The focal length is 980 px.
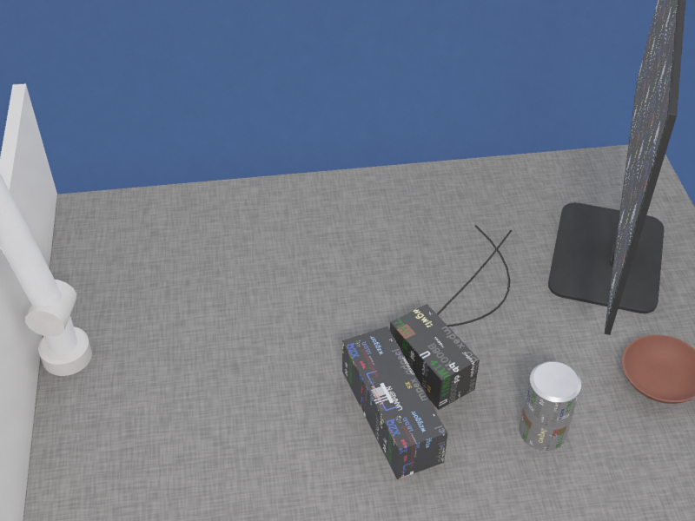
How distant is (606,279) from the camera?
1555 mm

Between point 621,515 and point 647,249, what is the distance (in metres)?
0.493

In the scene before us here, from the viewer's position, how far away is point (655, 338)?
1448 mm

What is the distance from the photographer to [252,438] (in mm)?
1360

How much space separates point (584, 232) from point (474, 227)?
0.180 m

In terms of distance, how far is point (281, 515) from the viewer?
4.193ft

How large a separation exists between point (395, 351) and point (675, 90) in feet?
1.718

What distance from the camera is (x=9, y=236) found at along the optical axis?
124.9cm

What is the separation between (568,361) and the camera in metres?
1.453

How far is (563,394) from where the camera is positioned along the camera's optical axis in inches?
49.70

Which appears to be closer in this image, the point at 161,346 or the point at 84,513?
the point at 84,513

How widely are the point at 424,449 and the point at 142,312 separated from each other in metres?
0.506

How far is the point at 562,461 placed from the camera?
4.379 feet

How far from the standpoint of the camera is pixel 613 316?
127.3 centimetres

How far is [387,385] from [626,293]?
447mm

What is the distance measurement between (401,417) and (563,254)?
0.460m

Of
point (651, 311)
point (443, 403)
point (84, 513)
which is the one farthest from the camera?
point (651, 311)

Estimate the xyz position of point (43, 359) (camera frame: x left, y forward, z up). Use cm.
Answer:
(43.9, 141.8, -14.3)

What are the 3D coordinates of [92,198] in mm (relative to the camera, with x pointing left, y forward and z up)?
(441, 1699, 107)

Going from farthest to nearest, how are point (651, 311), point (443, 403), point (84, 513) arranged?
point (651, 311), point (443, 403), point (84, 513)

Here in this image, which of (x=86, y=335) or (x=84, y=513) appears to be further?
(x=86, y=335)

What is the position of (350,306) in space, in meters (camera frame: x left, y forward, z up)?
(-0.005, 1.528, -0.071)
